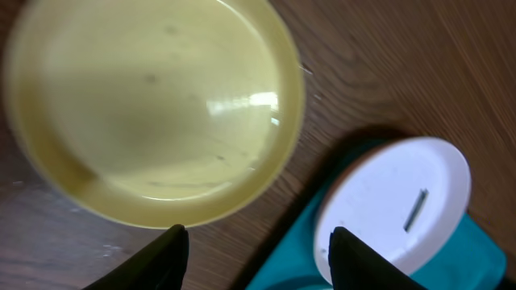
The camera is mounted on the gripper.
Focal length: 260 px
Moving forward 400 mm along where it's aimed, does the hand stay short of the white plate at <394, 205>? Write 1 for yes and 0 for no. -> 0
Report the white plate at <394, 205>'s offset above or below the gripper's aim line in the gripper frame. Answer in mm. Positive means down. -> 117
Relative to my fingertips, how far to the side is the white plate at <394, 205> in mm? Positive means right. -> 153
